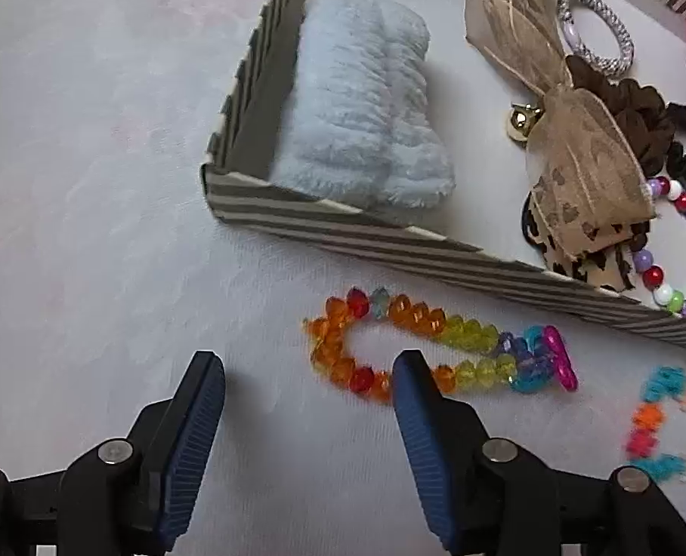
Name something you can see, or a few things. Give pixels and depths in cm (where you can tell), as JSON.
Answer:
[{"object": "faceted orange-to-pink crystal bracelet", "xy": [386, 342]}, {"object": "blue fluffy scrunchie", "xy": [356, 99], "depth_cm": 10.8}, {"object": "striped tray", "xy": [386, 231], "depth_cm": 11.5}]

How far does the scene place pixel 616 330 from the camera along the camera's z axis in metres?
0.161

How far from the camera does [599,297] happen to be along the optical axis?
0.122 m

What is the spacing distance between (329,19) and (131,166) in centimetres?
7.7

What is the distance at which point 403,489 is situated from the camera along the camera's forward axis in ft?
0.437

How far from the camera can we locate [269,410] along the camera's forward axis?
0.130 m

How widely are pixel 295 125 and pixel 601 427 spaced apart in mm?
152

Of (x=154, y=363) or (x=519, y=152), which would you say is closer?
(x=154, y=363)

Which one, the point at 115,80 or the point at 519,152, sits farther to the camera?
the point at 519,152

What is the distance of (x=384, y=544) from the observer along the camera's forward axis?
0.421 ft

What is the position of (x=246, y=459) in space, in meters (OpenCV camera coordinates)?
(-0.027, 0.053, 0.126)

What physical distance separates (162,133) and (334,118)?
0.225 feet

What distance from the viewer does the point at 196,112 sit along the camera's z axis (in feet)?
0.477

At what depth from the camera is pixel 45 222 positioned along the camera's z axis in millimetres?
126

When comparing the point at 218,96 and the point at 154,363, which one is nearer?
the point at 154,363

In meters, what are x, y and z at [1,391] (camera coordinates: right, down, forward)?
(-0.103, 0.037, 0.112)

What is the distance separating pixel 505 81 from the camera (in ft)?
0.577

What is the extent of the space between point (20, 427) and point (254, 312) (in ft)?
0.273
